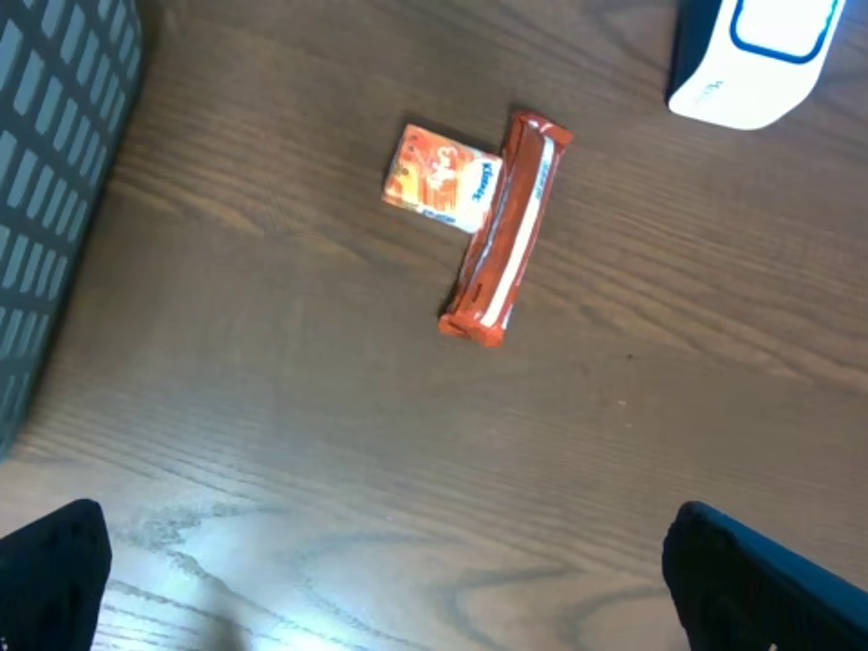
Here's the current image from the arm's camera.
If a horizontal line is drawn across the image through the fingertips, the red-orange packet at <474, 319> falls above it.
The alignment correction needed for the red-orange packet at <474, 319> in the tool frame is 6 centimeters to the right and 11 centimeters down.
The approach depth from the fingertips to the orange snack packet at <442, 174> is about 35 centimeters.
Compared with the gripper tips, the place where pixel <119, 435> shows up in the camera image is higher.
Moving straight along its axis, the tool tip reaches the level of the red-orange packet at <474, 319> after 31 centimeters.
